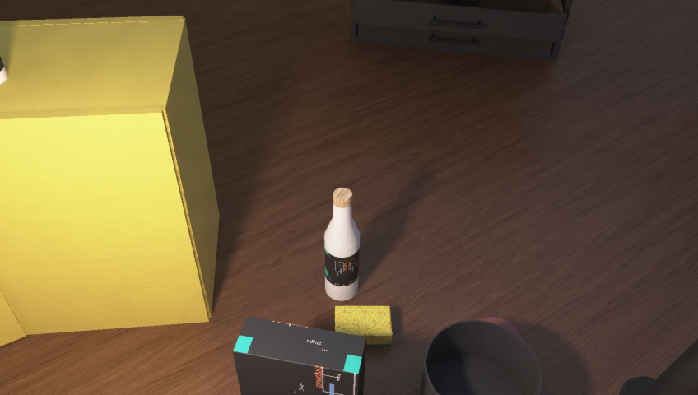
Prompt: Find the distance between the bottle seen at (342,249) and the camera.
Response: Approximately 1008 millimeters.

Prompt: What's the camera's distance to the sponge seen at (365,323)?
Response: Approximately 1018 millimeters.

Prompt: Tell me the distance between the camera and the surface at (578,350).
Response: Approximately 1028 millimeters.

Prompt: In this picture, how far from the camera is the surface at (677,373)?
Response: Approximately 700 millimeters.

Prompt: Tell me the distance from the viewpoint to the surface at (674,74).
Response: Approximately 1712 millimeters.

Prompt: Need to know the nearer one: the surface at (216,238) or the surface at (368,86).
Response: The surface at (216,238).

